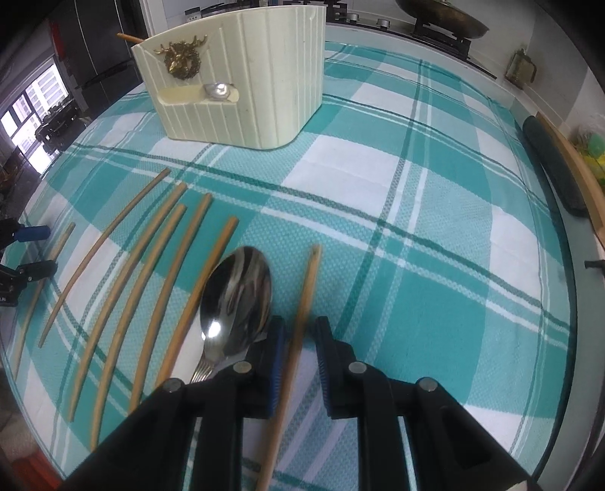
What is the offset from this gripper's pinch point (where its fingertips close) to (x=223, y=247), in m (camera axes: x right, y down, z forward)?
(-0.048, -0.045, 0.012)

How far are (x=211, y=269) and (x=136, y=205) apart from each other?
106 mm

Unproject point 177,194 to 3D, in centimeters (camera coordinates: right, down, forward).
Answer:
(-9.6, -5.3, 16.1)

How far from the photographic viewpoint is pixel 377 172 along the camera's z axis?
0.168m

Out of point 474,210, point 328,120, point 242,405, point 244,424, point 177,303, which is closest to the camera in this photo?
point 242,405

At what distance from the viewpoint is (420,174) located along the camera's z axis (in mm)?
169

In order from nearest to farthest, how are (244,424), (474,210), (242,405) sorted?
(242,405)
(244,424)
(474,210)

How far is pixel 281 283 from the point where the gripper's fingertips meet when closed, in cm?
2.6

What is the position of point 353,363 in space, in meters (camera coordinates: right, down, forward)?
(0.021, 0.038, 0.080)

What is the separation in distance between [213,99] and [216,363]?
0.186 meters

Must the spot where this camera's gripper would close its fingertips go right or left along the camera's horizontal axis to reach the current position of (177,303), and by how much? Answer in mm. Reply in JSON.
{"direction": "left", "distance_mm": 75}

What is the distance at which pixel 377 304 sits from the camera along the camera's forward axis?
0.126 m

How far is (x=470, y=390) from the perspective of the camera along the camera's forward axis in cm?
9.9

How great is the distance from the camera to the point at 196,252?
141mm

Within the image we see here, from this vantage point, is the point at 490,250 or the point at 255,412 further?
the point at 490,250

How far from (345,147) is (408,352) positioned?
16.5 cm

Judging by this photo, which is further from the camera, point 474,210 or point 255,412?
point 474,210

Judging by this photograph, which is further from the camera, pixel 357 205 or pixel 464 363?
pixel 357 205

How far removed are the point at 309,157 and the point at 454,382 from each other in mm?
194

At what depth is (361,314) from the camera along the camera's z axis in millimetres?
124

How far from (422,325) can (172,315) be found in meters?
0.150

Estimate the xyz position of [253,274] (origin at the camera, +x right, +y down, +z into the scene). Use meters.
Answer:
(-0.021, 0.006, 0.109)

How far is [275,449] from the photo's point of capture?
93 millimetres

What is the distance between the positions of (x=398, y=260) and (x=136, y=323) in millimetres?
174

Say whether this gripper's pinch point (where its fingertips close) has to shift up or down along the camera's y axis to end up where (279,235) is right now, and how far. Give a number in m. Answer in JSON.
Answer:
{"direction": "up", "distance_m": 0.052}

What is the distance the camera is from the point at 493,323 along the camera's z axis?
4.54 inches

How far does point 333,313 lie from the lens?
0.125 metres
